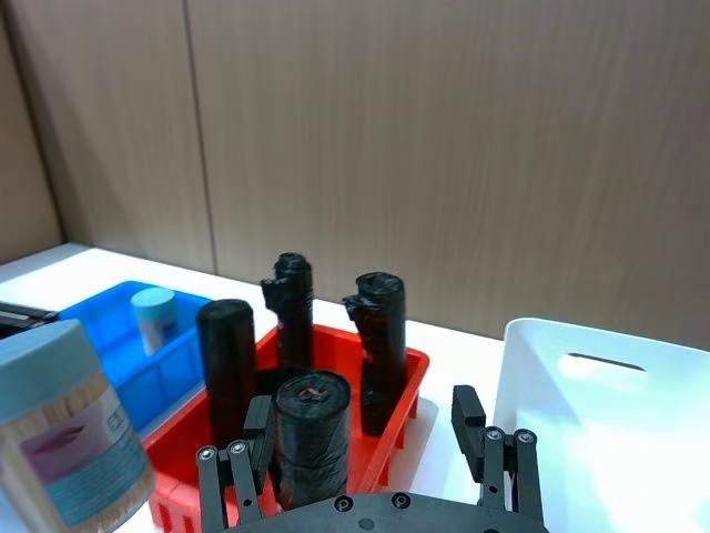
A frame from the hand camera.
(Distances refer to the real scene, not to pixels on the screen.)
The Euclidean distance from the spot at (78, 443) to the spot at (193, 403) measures 22.6 cm.
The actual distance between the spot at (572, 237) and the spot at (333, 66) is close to 37.0 cm.
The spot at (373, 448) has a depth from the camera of 41.9 cm.
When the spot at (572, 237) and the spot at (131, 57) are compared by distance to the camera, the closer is the spot at (572, 237).
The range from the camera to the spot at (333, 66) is 56.5 cm.
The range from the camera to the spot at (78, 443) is 16.0 cm.
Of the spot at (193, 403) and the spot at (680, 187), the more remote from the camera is the spot at (680, 187).
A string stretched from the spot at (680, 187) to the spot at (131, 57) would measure 76.3 cm.
